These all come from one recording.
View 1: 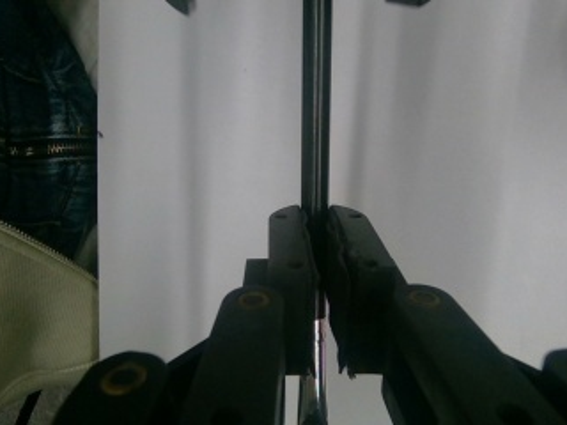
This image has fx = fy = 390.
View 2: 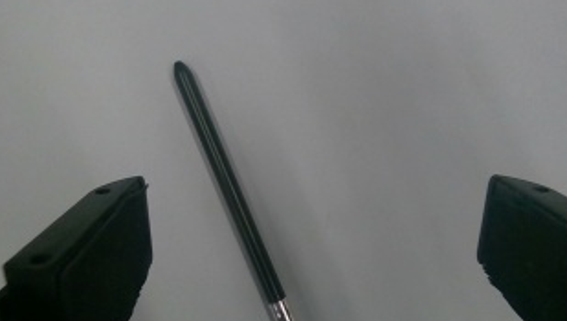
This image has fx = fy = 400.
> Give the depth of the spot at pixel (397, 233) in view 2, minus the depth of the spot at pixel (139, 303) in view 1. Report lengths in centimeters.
-5.0 centimetres
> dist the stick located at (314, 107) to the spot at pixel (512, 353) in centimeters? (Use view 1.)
approx. 22.3 centimetres
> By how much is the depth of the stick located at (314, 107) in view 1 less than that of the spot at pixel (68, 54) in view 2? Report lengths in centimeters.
7.3 centimetres
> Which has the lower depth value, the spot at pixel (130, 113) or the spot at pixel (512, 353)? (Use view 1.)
the spot at pixel (130, 113)
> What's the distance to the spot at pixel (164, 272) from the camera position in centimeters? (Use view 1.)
approx. 21.6 centimetres
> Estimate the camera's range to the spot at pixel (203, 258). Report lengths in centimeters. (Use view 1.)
approx. 21.5 centimetres
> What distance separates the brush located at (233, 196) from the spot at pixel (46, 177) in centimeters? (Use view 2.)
approx. 7.5 centimetres
